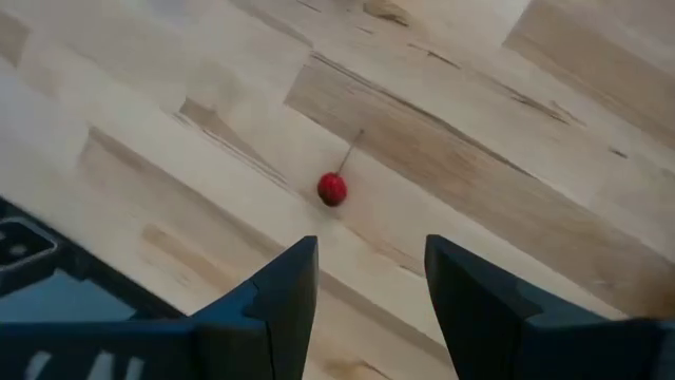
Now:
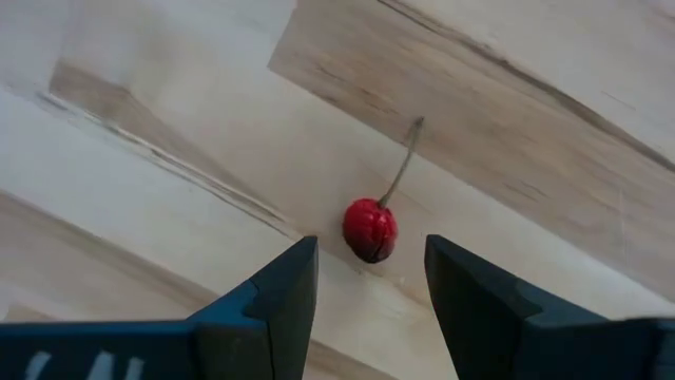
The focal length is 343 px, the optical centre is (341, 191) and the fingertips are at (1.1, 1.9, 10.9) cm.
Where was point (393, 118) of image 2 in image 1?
[347, 130]
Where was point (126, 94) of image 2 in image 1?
[213, 114]
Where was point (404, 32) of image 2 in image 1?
[351, 85]
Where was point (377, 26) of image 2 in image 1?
[338, 83]
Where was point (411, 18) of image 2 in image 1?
[355, 78]
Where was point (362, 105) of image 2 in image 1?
[330, 122]
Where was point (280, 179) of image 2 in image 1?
[285, 160]
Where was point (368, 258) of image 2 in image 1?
[331, 204]
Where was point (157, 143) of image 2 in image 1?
[226, 139]
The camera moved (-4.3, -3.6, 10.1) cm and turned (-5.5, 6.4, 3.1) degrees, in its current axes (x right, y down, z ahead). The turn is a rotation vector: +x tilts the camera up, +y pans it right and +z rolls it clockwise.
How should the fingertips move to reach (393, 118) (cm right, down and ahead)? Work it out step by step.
In image 1: (347, 130)
Lens distortion: small
Corrected for the turn = (347, 130) rotated by (5.5, -6.4, -3.1) degrees = (304, 96)
Parallax in x = 304 - 393 = -89 px
Pixels from centre = 304 - 341 = -37 px
Depth = (focal length · move right - pixels from centre · move ahead) / parallax = (343 · (-4.3) - (-37) · 10.1) / (-89) = (-1474.9 - (-373.7)) / (-89) = -1101.2 / (-89) = 12.4 cm
Right of the camera = (x - centre x) · depth / focal length = (393 - 341) · 12.4 / 343 = 1.9 cm
Down from the camera = (y - centre y) · depth / focal length = (118 - 191) · 12.4 / 343 = -2.6 cm
Offset = (right, down, depth) - fingertips = (1.9, -2.6, 12.4) - (1.1, 1.9, 10.9) = (0.8, -4.5, 1.5) cm
Is that point where the fingertips would close? no
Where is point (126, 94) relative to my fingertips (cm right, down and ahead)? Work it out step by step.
In image 1: (213, 114)
Lens distortion: small
Corrected for the turn = (213, 114) rotated by (5.5, -6.4, -3.1) degrees = (158, 82)
Parallax in x = 158 - 126 = 32 px
Pixels from centre = 158 - 341 = -183 px
Depth = (focal length · move right - pixels from centre · move ahead) / parallax = (343 · (-4.3) - (-183) · 10.1) / 32 = (-1474.9 - (-1848.3)) / 32 = 373.4 / 32 = 11.7 cm
Right of the camera = (x - centre x) · depth / focal length = (126 - 341) · 11.7 / 343 = -7.3 cm
Down from the camera = (y - centre y) · depth / focal length = (94 - 191) · 11.7 / 343 = -3.3 cm
Offset = (right, down, depth) - fingertips = (-7.3, -3.3, 11.7) - (1.1, 1.9, 10.9) = (-8.4, -5.2, 0.8) cm
Is that point where the fingertips would close? no
